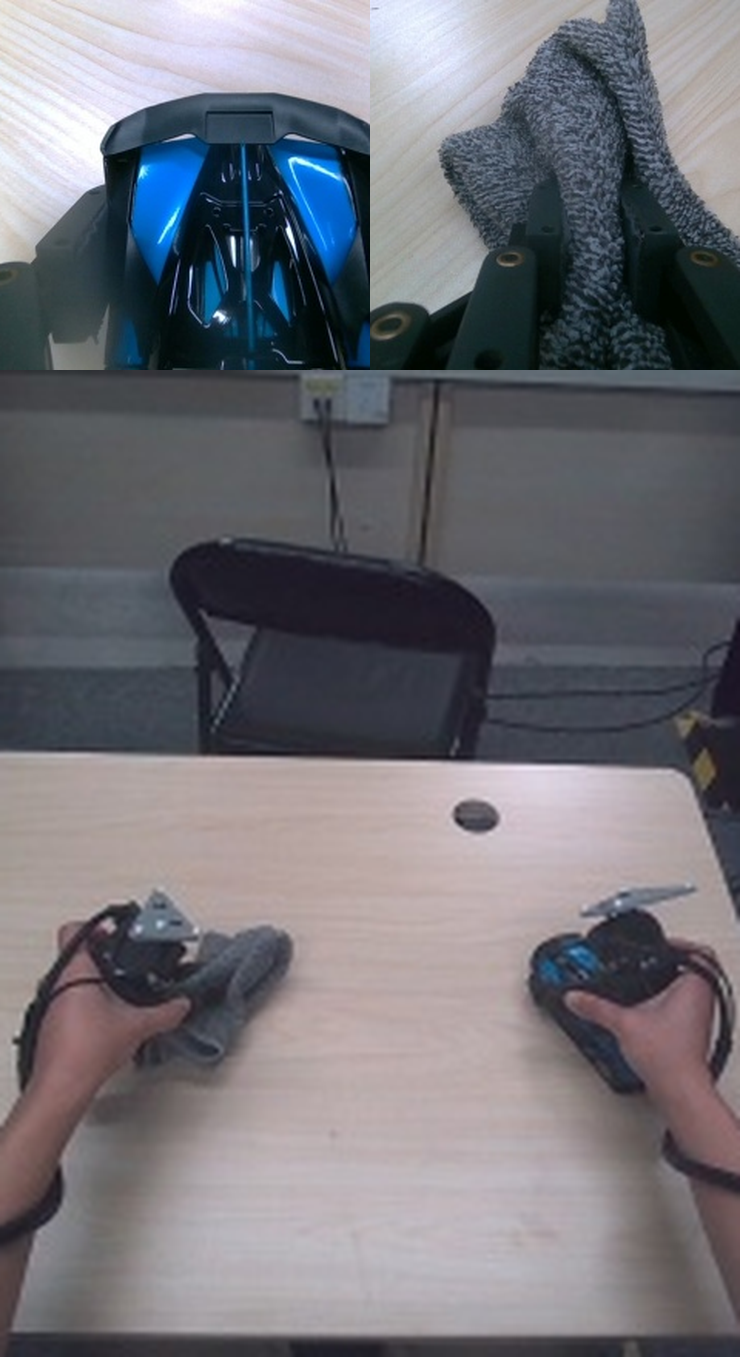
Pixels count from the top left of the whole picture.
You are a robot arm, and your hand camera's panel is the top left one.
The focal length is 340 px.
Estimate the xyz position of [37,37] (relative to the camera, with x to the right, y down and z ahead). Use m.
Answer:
(-0.067, -0.067, 0.156)

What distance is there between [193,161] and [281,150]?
20mm

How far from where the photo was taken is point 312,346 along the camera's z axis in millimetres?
70

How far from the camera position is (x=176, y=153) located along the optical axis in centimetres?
7.8

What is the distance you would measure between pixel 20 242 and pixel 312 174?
9.8 cm

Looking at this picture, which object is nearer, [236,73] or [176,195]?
[176,195]

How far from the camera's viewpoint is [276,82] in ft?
0.429

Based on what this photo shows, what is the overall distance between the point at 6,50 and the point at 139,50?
6.1cm

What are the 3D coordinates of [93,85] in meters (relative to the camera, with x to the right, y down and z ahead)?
(-0.038, -0.041, 0.141)

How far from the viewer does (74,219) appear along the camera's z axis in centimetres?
7.6

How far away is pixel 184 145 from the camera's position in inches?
3.11

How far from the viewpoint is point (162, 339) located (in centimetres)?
7.4

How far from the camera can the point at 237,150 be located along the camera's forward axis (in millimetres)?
76

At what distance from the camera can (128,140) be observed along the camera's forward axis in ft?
0.260

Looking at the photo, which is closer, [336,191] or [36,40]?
[336,191]

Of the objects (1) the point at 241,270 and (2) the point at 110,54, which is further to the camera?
(2) the point at 110,54

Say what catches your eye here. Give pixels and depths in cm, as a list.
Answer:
- blue toy car (241,232): 7.5 cm
